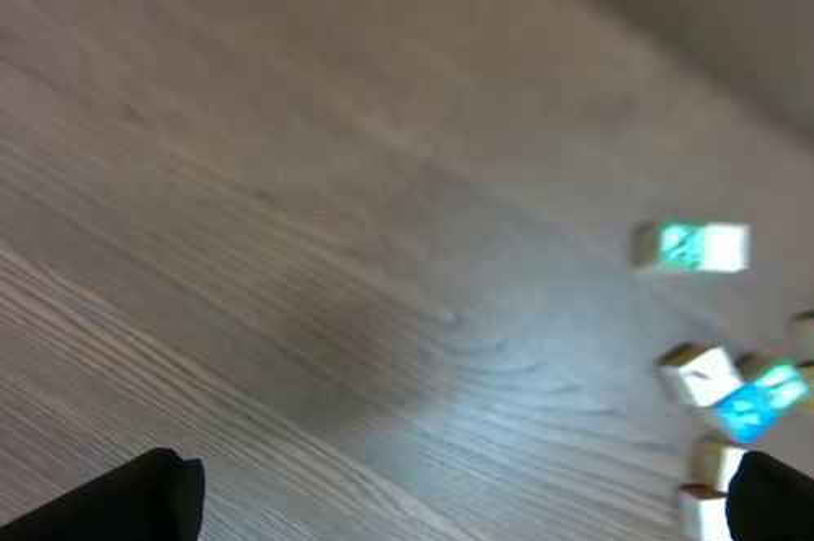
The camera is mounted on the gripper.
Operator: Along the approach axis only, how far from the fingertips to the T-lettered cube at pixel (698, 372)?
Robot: approximately 0.22 m
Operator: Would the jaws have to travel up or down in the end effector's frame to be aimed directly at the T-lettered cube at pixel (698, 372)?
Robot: down
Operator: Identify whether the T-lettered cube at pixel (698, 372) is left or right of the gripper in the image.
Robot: right
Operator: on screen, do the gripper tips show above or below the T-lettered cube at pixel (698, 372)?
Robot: below
